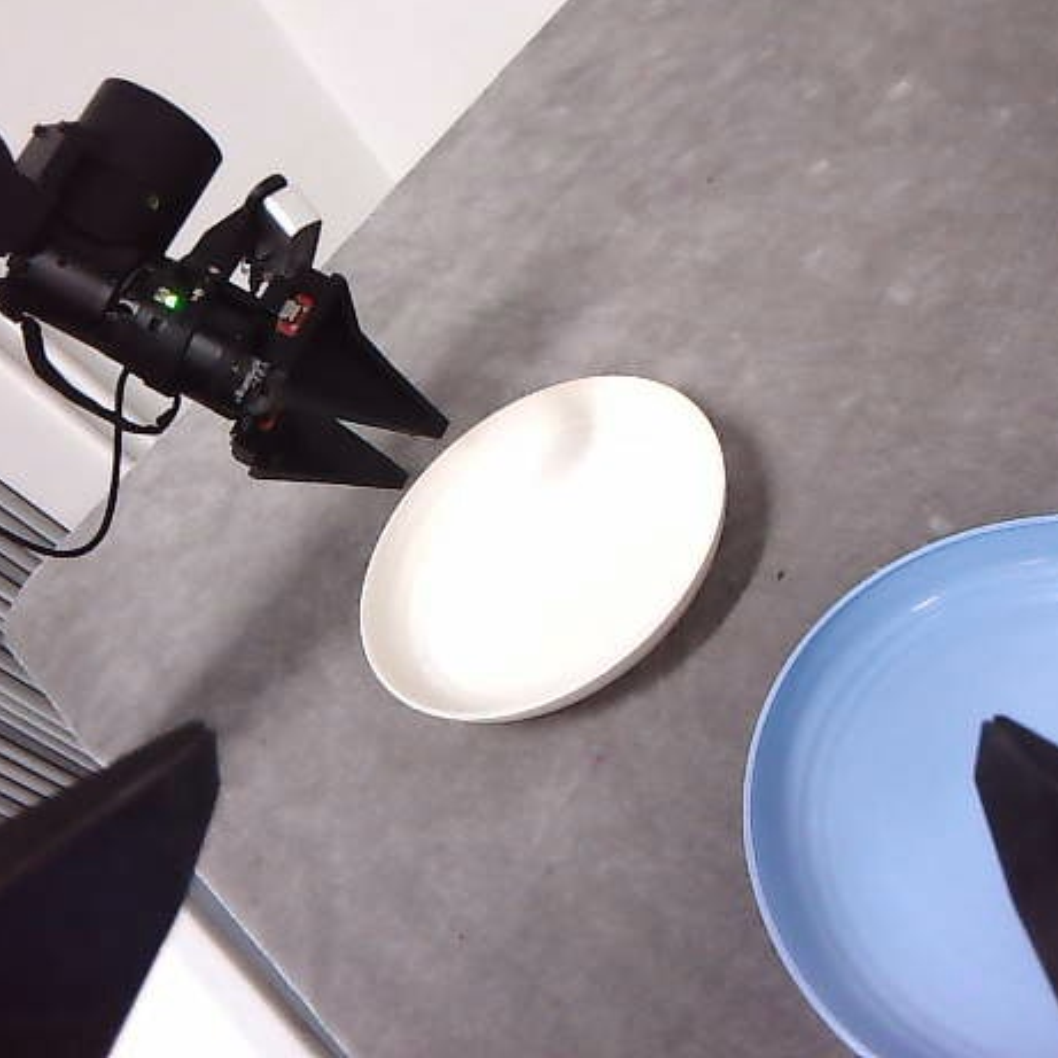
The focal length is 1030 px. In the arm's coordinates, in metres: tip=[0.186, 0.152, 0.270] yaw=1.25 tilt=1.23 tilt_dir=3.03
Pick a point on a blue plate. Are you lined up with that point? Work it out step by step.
Blue plate: at (919, 760)
Where the gripper would land, going straight down: below the picture
Gap right in the picture ≈ -0.003 m
Gap up in the picture ≈ 0.127 m
Picture right, in the arm's axes = (cos(yaw), sin(yaw)) = (cos(1.25), sin(1.25)) = (0.315, 0.949)
Picture up, in the arm's axes = (-sin(yaw), cos(yaw)) = (-0.949, 0.315)
Move = gap right × picture right + gap up × picture up = -0.003 × (0.315, 0.949) + 0.127 × (-0.949, 0.315) = (-0.121, 0.037) m
New position = tip + move = (0.186, 0.152) + (-0.121, 0.037) = (0.065, 0.189) m
Length of the move = √((-0.121)² + 0.037²) = 0.127 m
Lined up (within 0.02 m)? 0.127 ≥ 0.02, so no
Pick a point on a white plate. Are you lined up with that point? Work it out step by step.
White plate: at (545, 542)
Where the gripper would land, going straight down: below the picture
Gap right in the picture ≈ -0.152 m
Gap up in the picture ≈ 0.288 m
Picture right, in the arm's axes = (cos(yaw), sin(yaw)) = (cos(1.25), sin(1.25)) = (0.315, 0.949)
Picture up, in the arm's axes = (-sin(yaw), cos(yaw)) = (-0.949, 0.315)
Move = gap right × picture right + gap up × picture up = -0.152 × (0.315, 0.949) + 0.288 × (-0.949, 0.315) = (-0.321, -0.054) m
New position = tip + move = (0.186, 0.152) + (-0.321, -0.054) = (-0.135, 0.098) m
Length of the move = √((-0.321)² + (-0.054)²) = 0.326 m
Lined up (within 0.02 m)? 0.326 ≥ 0.02, so no
